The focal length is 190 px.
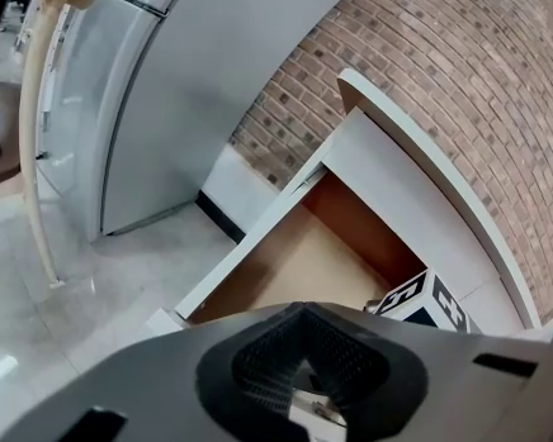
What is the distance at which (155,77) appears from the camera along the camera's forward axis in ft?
1.062

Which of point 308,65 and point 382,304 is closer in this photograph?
point 382,304

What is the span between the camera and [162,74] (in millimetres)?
330

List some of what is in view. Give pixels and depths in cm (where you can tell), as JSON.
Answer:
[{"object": "drawer", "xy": [261, 239]}, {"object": "brick wall", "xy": [491, 79]}, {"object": "grey cabinet", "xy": [189, 52], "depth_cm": 33.0}]

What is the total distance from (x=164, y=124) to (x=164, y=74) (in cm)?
15.1

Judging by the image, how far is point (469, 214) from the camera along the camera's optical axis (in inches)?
5.60

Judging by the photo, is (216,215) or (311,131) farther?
(216,215)

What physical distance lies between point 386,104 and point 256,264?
264 mm

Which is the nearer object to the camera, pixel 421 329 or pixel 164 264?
pixel 421 329

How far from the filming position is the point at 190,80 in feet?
1.327

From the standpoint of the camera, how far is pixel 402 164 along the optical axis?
0.190 metres

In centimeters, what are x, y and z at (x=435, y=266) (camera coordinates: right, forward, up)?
(21.7, 21.0, -6.7)

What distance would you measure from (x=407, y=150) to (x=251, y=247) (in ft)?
0.656

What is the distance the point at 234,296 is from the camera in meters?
0.260

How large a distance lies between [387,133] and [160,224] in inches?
33.74

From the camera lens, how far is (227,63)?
44.2 centimetres

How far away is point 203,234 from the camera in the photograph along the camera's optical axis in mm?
875

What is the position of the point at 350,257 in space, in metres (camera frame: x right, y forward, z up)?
(0.147, 0.362, -0.075)
